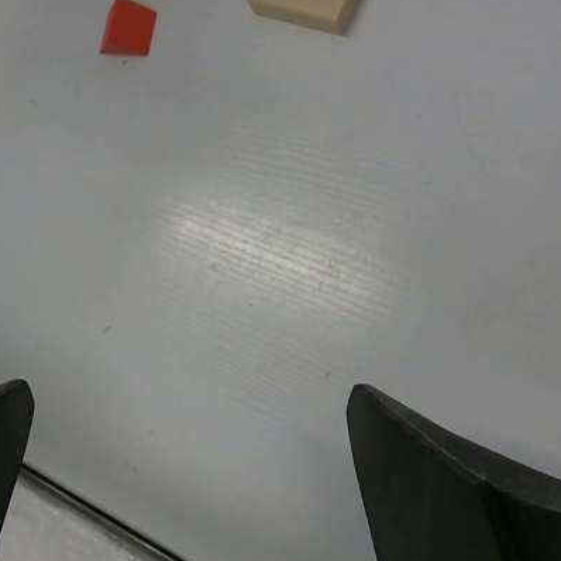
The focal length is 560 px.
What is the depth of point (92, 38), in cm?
37.8
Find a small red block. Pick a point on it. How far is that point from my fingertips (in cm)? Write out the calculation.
Where the fingertips would meet: pixel (186, 395), depth ≈ 14.9 cm
Small red block: pixel (131, 21), depth ≈ 35.7 cm
Ahead = object depth - fingertip depth = 35.7 - 14.9 = 20.8 cm
Right of the fingertips ≈ -4.4 cm
Down from the fingertips ≈ -21.6 cm
Total distance = sqrt(ahead^2 + right^2 + down^2) = sqrt(20.8^2 + (-4.4)^2 + (-21.6)^2) = 30.3 cm
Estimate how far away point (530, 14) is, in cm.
27.2
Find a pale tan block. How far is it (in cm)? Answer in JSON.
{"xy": [310, 14], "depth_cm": 30.6}
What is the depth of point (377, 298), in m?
0.29
